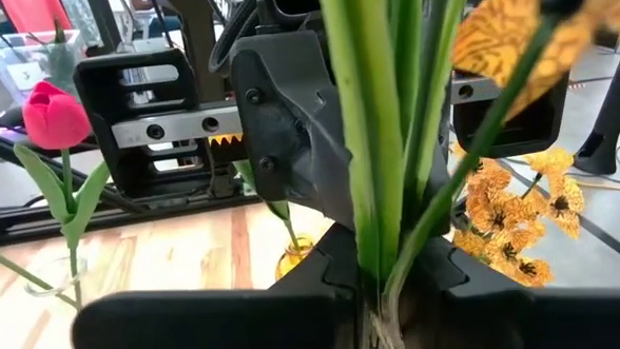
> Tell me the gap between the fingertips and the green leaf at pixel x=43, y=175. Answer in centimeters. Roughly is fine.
26
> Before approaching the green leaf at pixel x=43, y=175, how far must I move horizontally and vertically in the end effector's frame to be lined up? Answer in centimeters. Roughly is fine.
23 left and 4 down
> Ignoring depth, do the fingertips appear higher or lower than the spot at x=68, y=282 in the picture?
higher
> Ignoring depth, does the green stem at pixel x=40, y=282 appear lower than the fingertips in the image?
yes
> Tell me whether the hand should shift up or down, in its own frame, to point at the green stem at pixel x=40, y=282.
down
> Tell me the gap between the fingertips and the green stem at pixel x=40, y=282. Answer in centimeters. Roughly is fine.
36
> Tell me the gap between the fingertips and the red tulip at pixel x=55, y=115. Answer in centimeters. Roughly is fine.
23
